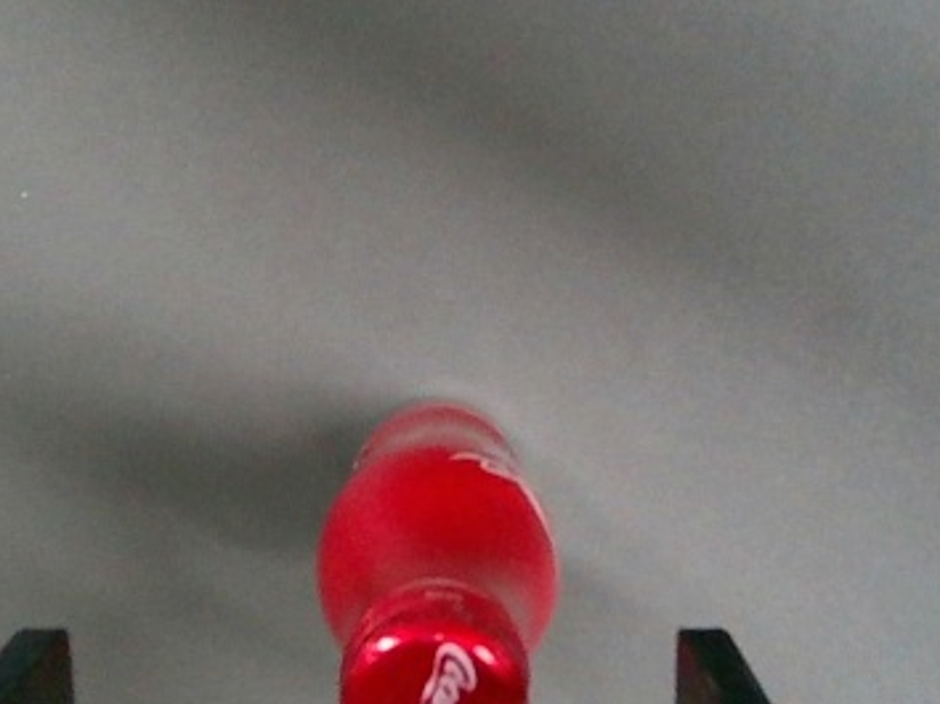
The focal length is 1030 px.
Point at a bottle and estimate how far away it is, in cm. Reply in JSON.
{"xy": [434, 540], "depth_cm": 17.8}
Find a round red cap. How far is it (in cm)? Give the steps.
Pixel: (434, 660)
Endpoints: (341, 694), (527, 694)
Span in the image = 527 − 341 = 186 px
Actual span ≈ 2.5 cm
Depth = focal length × actual span ÷ span in the image = 1030 × 2.5 ÷ 186 = 13.8 cm
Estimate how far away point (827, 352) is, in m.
0.33
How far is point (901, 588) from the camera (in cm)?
32.5
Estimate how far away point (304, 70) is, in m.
0.32
